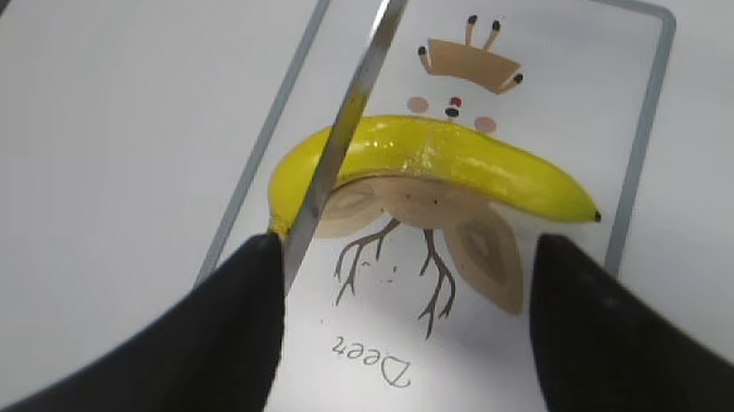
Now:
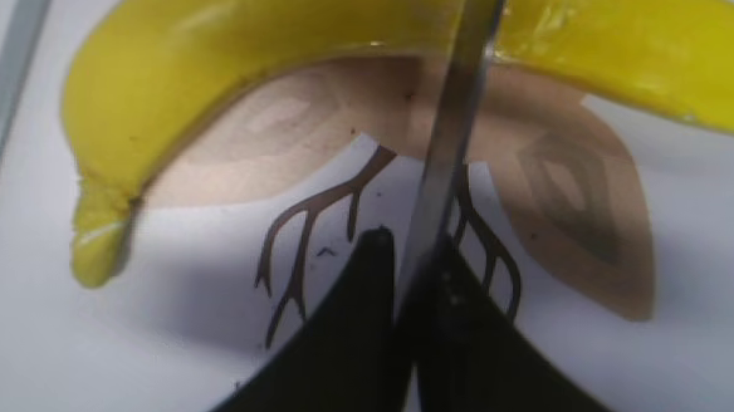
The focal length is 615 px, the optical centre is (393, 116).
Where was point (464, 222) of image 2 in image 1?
[429, 257]
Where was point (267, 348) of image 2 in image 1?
[336, 305]
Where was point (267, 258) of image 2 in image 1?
[339, 264]
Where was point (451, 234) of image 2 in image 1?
[423, 261]
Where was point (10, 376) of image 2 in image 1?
hidden
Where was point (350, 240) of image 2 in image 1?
[376, 259]
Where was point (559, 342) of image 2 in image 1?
[473, 321]
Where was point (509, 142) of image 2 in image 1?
[453, 220]
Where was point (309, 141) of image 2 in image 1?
[362, 213]
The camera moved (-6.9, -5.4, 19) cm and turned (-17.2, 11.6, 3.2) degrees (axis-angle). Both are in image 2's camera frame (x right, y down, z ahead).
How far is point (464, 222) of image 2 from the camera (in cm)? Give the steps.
In image 1: (429, 257)
Lens distortion: small
Corrected for the turn = (429, 257) rotated by (17.2, -11.6, -3.2) degrees = (306, 71)
Parallax in x = 306 − 464 = -158 px
Pixels from centre = 306 − 393 = -87 px
Depth = (focal length × move right − pixels from centre × move ahead) / parallax = (615 × (-6.9) − (-87) × 19) / (-158) = (-4243.5 − (-1653)) / (-158) = -2590.5 / (-158) = 16.4 cm
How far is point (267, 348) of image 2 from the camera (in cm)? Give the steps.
In image 1: (336, 305)
Lens distortion: small
Corrected for the turn = (336, 305) rotated by (17.2, -11.6, -3.2) degrees = (217, 124)
Parallax in y = 124 − 348 = -224 px
Pixels from centre = 124 − 116 = 8 px
Depth = (focal length × move down − pixels from centre × move ahead) / parallax = (615 × (-5.4) − 8 × 19) / (-224) = (-3321 − 152) / (-224) = -3473 / (-224) = 15.5 cm
